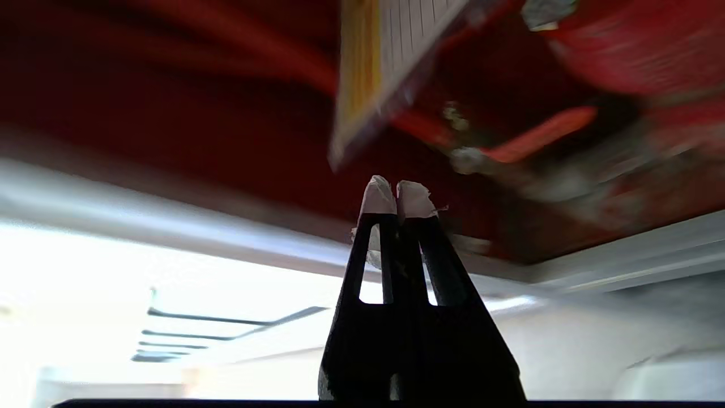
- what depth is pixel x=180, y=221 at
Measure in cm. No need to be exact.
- 23 centimeters
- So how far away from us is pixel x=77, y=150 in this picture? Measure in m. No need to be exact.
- 0.23 meters
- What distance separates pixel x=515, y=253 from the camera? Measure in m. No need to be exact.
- 0.37 meters
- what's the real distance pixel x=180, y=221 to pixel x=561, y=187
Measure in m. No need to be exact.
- 0.30 meters
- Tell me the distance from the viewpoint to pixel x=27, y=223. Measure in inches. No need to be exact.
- 8 inches
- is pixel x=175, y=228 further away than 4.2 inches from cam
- Yes
